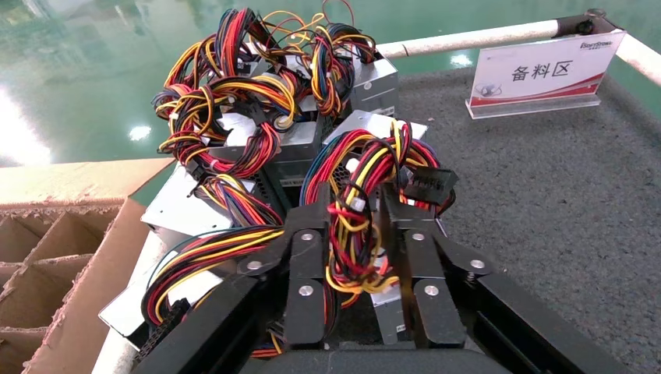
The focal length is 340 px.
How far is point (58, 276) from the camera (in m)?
0.413
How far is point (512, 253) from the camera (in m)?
0.377
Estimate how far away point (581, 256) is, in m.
0.366
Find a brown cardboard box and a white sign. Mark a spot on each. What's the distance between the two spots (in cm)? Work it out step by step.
Brown cardboard box: pixel (74, 231), depth ≈ 45.3 cm
White sign: pixel (549, 69), depth ≈ 50.7 cm
Difference across the image ≈ 71.5 cm
Depth difference = 50.7 − 45.3 = 5.4 cm
Total distance = √(difference across the image² + depth difference²) = √(71.5² + 5.4²) = 71.7 cm
